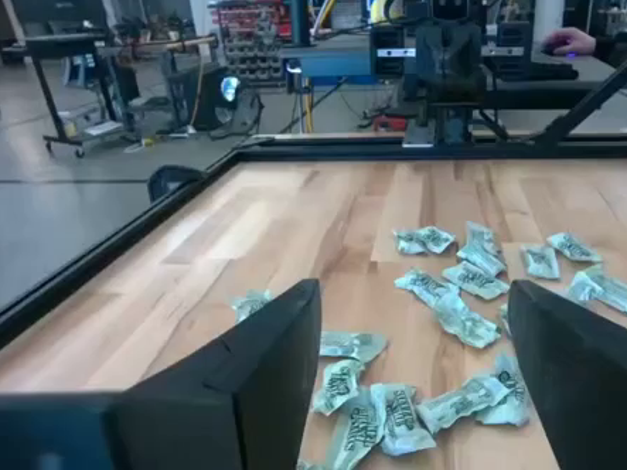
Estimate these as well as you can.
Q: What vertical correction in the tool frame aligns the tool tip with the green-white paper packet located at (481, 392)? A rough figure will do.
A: 13cm down.
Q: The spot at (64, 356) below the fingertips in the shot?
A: Yes.
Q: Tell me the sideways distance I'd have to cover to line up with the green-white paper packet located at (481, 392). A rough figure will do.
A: 5cm to the right.
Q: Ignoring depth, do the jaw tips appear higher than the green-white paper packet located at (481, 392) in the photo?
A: Yes.
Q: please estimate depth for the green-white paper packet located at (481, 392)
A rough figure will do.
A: 27cm.
